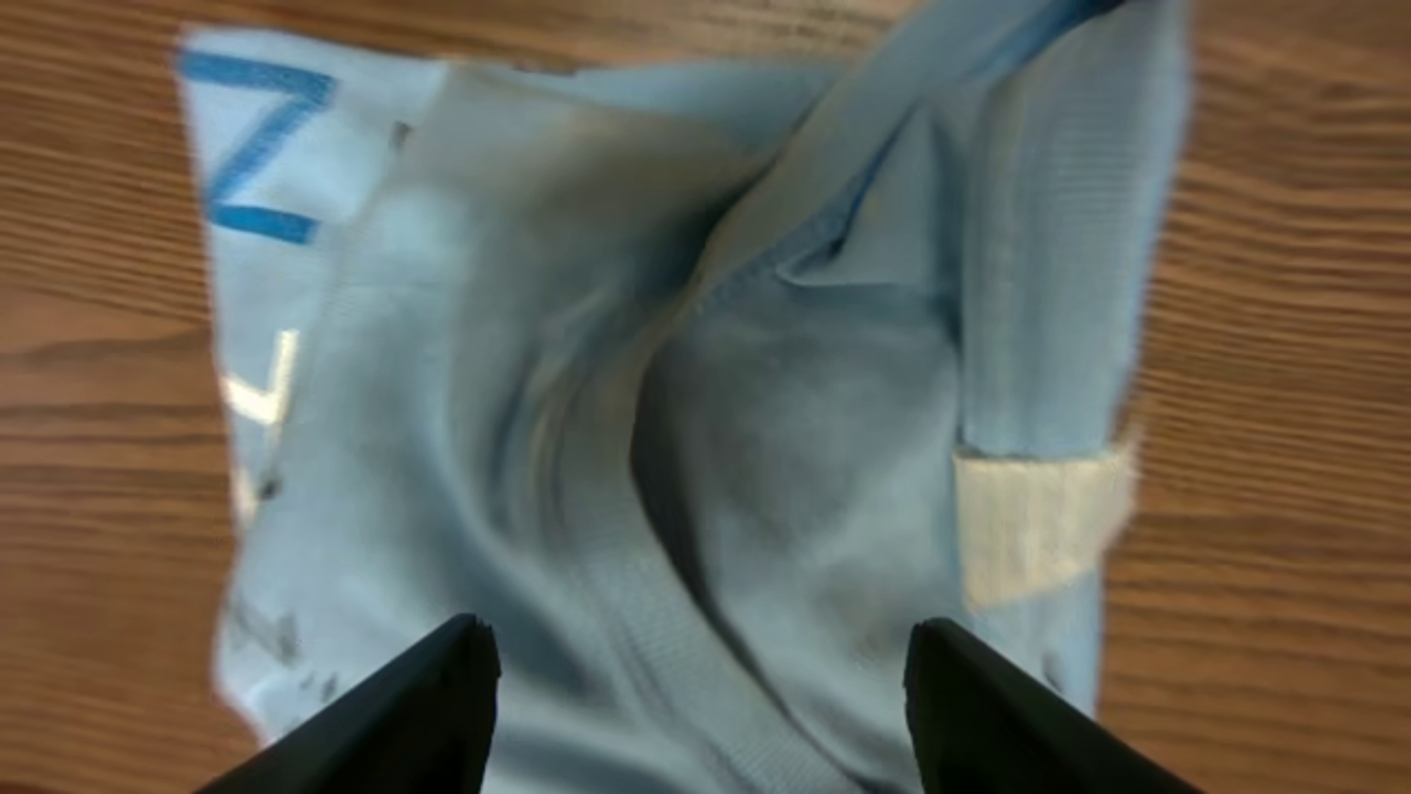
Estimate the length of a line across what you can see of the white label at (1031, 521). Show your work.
Physical size ~ 4.5 cm
Opposite edges: (957, 535), (1137, 503)
Size in pixels = sqrt((1137 - 957)**2 + (535 - 503)**2) = 183 px
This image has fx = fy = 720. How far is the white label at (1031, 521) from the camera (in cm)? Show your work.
Distance = focal length * physical size / size in pixels = 720 * 4.5 / 183 = 17.7 cm
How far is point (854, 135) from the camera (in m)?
0.147
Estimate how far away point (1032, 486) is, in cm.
16.3
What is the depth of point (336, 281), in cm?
15.7
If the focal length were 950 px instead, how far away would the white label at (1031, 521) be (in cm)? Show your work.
Distance = focal length * physical size / size in pixels = 950 * 4.5 / 183 = 23.4 cm
